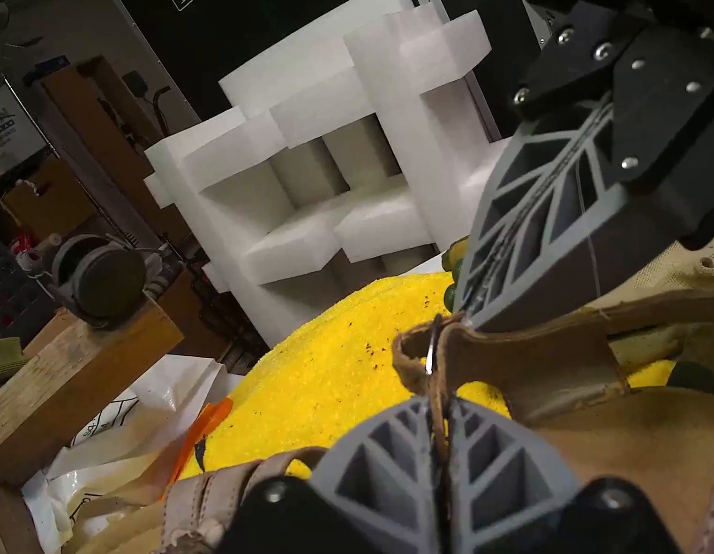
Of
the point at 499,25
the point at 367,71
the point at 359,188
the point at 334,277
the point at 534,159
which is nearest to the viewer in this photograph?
the point at 534,159

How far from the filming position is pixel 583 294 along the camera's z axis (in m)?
0.099

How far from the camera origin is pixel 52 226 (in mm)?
1969

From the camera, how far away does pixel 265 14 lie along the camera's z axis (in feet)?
3.745

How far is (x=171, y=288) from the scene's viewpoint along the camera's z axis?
6.134 ft

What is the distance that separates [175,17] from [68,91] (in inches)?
66.84

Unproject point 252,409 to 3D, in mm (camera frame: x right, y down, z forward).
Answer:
(-67, 83, 297)

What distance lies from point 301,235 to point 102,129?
217.9 centimetres

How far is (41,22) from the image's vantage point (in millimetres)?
2491

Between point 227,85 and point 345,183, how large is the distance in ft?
1.306

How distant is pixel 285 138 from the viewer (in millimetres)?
893

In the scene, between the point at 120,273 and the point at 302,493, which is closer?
the point at 302,493

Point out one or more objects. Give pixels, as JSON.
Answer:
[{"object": "buckle", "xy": [431, 356]}, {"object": "strap", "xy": [436, 399]}]

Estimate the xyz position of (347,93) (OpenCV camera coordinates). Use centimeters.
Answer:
(-2.2, -32.3, 80.6)

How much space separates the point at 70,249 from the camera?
26.3 cm

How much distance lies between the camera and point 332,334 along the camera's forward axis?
1.042 feet

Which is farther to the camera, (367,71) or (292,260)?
(292,260)

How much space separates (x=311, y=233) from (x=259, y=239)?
19.3 cm
